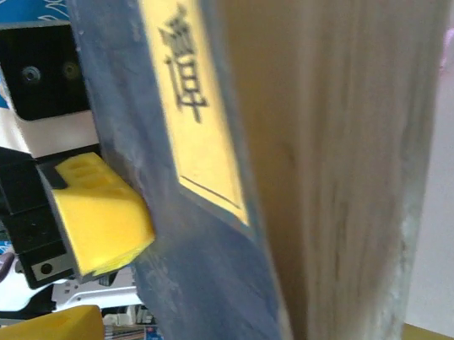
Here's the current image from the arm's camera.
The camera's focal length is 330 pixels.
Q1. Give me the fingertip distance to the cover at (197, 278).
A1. approx 0.7 in

